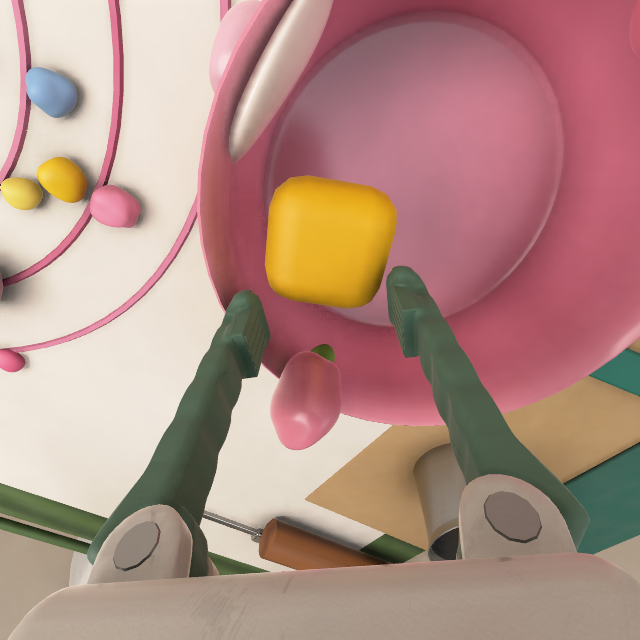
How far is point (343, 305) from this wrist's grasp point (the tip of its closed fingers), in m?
0.010

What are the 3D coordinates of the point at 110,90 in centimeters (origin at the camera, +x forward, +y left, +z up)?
(22.8, 14.7, 16.1)

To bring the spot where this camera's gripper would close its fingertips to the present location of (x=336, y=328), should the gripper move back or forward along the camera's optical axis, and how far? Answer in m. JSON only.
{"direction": "forward", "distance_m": 0.115}

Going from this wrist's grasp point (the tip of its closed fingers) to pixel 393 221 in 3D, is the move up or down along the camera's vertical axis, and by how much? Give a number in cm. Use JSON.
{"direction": "up", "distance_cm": 3.9}

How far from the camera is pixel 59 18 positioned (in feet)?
0.685

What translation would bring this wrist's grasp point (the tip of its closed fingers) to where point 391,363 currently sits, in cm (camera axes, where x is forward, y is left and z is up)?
(9.9, -5.7, -4.4)

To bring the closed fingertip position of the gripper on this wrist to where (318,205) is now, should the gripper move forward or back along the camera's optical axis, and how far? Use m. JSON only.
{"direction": "back", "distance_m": 0.033}

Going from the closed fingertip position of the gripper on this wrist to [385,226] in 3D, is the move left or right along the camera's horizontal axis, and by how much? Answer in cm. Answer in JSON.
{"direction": "right", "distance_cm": 2.7}

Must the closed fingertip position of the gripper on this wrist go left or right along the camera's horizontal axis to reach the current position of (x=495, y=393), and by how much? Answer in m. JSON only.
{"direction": "right", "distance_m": 0.119}

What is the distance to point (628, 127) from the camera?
0.186 meters

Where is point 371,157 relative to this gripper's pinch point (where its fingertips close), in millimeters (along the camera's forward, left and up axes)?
(67, -35, 114)

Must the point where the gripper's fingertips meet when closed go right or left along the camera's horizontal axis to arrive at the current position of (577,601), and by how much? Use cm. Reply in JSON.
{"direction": "right", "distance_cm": 3.1}

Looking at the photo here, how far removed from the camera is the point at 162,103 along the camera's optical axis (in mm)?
231

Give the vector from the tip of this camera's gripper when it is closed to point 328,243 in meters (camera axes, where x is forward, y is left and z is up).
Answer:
(-0.026, -0.001, 0.029)

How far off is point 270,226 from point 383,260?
0.188 ft

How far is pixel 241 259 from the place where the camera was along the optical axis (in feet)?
0.697

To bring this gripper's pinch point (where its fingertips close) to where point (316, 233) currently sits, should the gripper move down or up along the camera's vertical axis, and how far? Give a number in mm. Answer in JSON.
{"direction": "up", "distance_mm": 33}

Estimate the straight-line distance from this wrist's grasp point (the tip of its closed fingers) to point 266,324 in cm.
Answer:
3.3

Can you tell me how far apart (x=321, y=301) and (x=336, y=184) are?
5.7cm

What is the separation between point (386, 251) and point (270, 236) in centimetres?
5.7
